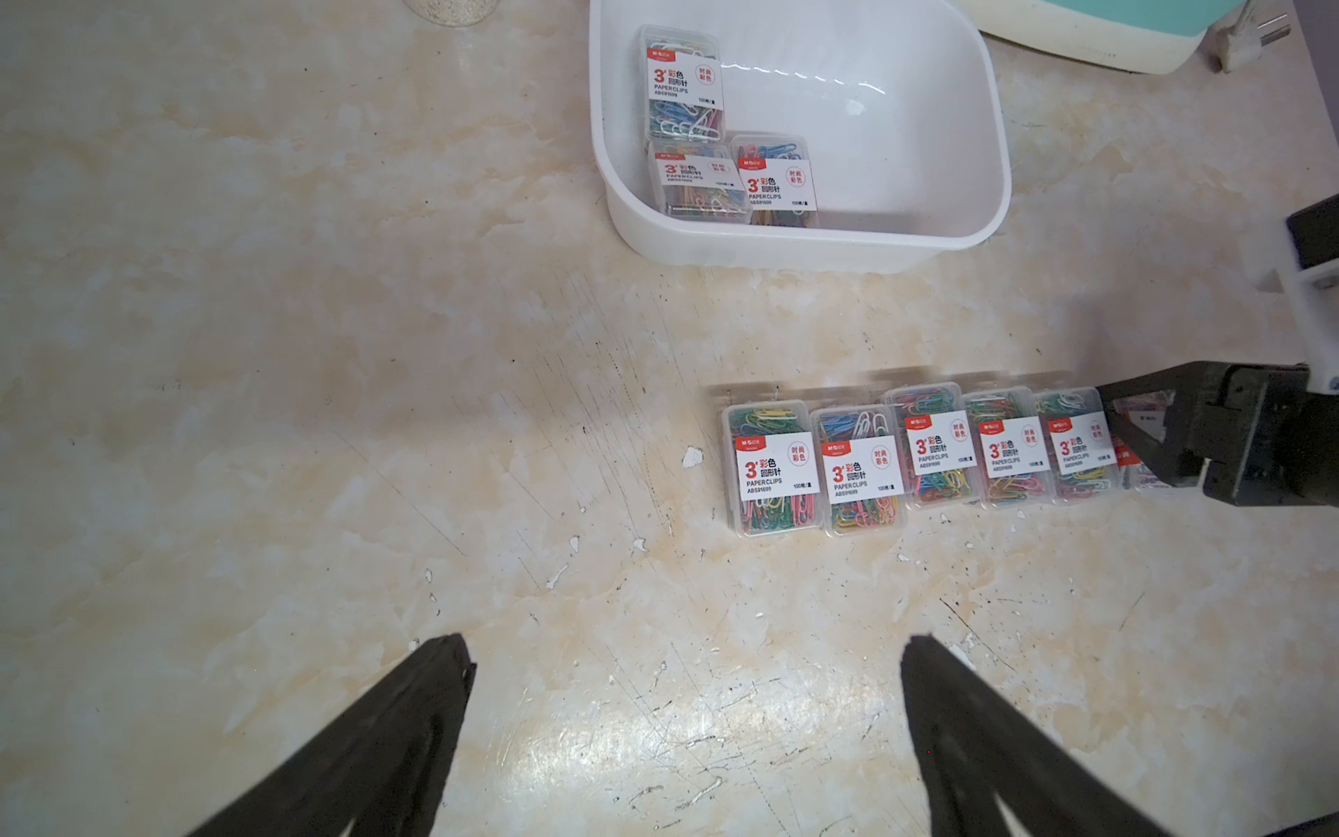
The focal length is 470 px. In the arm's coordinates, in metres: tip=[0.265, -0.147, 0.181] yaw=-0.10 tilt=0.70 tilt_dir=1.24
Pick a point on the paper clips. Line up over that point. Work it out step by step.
Paper clips: pixel (936, 458)
Where the gripper would land: (615, 570)
Gap right in the picture ≈ 0.182 m
Gap up in the picture ≈ 0.056 m
Picture right, in the arm's axes = (cos(yaw), sin(yaw)) = (cos(-0.10), sin(-0.10)) = (0.995, -0.100)
Picture up, in the arm's axes = (-sin(yaw), cos(yaw)) = (0.100, 0.995)
Move = gap right × picture right + gap up × picture up = 0.182 × (0.995, -0.100) + 0.056 × (0.100, 0.995) = (0.187, 0.038) m
Target = tip + move = (0.265, -0.147) + (0.187, 0.038) = (0.452, -0.109) m
Distance to move = √(0.187² + 0.038²) = 0.191 m
Lined up before moving (within 0.02 m)? 0.191 ≥ 0.02, so no
